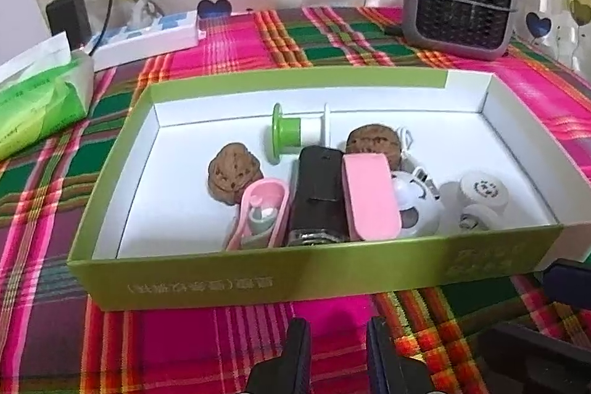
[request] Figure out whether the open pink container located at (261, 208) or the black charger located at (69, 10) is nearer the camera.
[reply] the open pink container
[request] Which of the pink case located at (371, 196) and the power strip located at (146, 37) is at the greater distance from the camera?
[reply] The power strip is more distant.
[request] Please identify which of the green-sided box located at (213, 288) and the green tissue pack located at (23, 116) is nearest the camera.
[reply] The green-sided box sits closer.
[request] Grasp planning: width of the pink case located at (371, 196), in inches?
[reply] Around 0.8 in across.
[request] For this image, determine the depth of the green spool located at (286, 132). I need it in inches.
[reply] I'd say 7.6 in.
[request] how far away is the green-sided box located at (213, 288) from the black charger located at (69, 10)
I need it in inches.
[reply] I get 15.0 in.
